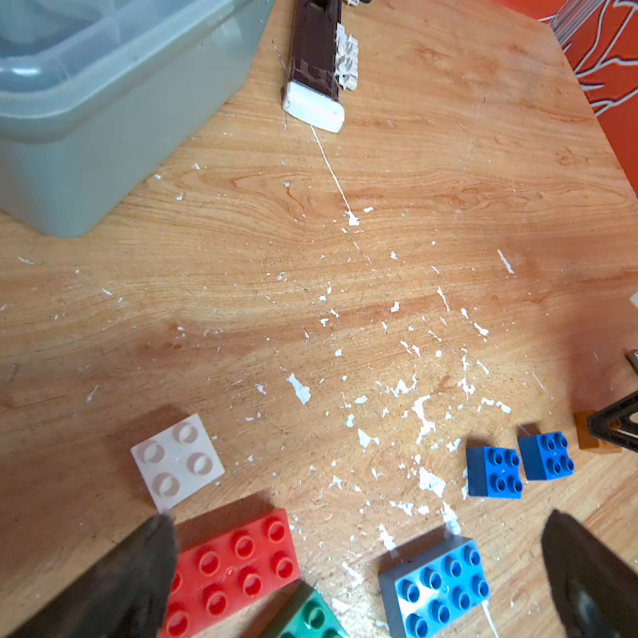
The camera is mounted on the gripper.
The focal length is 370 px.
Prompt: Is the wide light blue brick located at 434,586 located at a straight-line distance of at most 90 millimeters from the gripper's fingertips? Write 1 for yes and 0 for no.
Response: 0

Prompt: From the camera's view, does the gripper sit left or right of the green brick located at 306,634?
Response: right

